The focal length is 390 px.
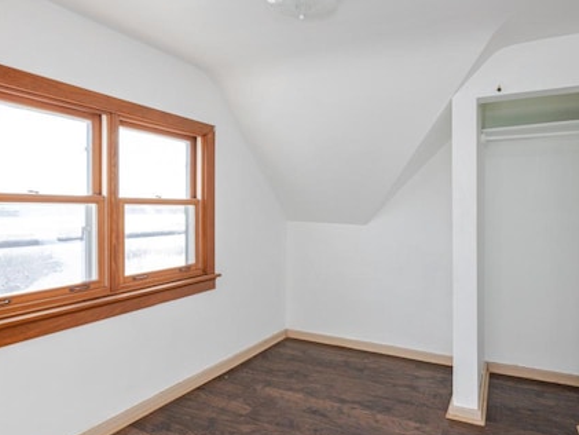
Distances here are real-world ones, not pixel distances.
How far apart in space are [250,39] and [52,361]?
2.08 meters

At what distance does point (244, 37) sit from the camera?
239cm

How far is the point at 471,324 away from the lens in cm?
239

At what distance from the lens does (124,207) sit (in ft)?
8.73

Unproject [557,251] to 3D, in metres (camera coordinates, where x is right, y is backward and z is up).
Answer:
(2.08, -2.80, -0.26)

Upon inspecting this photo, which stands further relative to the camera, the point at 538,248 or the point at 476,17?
the point at 538,248

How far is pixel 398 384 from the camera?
292 cm

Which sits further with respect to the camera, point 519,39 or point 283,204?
point 283,204

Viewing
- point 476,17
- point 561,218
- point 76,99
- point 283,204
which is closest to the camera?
point 476,17

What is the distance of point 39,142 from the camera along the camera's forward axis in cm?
228

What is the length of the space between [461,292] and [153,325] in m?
2.05

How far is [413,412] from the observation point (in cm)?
251

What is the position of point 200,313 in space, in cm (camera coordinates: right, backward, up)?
(-66, -312, -73)

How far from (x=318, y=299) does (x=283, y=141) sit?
1658mm

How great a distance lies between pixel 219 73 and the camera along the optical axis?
10.0 feet

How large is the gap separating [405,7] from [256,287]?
8.66 ft

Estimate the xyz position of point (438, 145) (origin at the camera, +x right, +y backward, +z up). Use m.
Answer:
(1.25, -3.15, 0.61)

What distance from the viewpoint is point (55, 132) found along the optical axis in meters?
2.35

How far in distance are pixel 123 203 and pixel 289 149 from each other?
134cm

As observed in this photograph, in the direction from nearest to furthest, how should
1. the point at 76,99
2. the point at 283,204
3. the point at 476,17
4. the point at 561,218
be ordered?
1. the point at 476,17
2. the point at 76,99
3. the point at 561,218
4. the point at 283,204

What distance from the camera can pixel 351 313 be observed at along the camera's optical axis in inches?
149

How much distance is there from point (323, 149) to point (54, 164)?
178 centimetres

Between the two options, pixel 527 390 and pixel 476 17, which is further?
pixel 527 390
